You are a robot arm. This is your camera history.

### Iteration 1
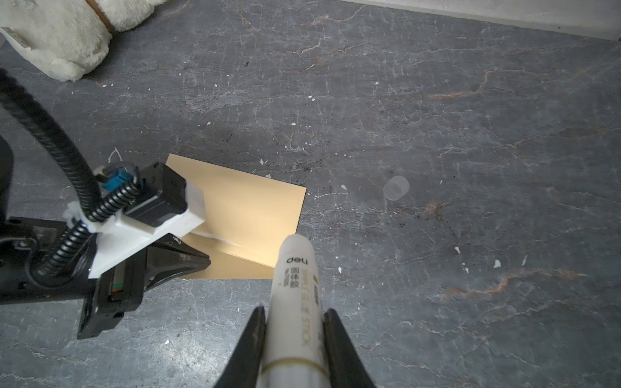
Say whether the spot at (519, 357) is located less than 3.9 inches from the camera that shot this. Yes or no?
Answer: No.
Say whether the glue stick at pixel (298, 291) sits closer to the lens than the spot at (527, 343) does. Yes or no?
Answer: Yes.
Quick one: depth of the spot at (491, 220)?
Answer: About 11.2 inches.

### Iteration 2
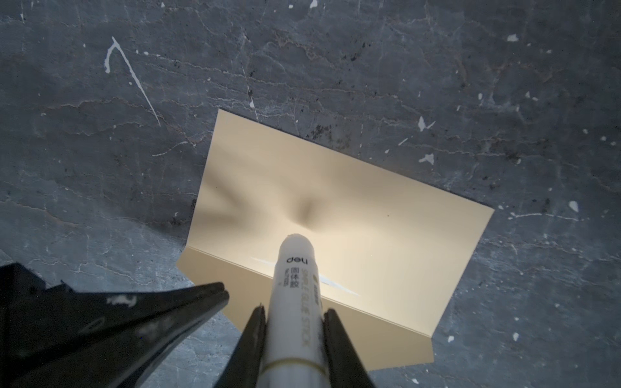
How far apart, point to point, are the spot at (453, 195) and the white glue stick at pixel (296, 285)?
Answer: About 5.6 inches.
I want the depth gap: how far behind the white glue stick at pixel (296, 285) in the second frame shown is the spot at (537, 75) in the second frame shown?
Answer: About 2.0 inches.

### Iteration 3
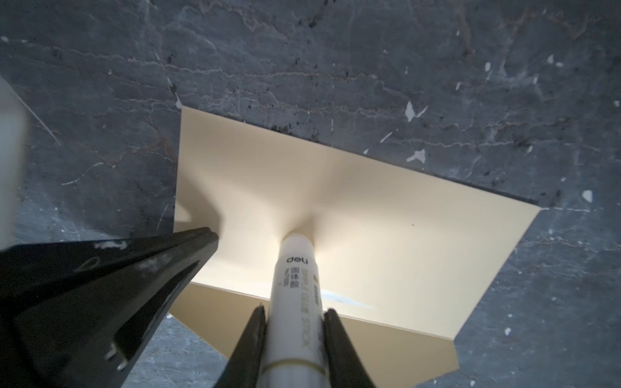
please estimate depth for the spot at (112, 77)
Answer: About 4.6 inches.
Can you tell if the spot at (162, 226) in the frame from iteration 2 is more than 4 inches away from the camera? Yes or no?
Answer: Yes.
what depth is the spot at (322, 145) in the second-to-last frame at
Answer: About 6.6 inches.
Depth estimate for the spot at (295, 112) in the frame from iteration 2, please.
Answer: About 6.5 inches.
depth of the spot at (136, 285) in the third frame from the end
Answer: About 6.8 inches.
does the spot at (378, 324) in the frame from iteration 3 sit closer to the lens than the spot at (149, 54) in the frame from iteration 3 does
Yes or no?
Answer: No.
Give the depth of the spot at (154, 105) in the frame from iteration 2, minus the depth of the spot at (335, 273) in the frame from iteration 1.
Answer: -4.2 inches.
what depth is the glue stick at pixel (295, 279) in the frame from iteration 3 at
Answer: About 4.0 inches.
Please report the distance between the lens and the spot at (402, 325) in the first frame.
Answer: About 10.2 inches.
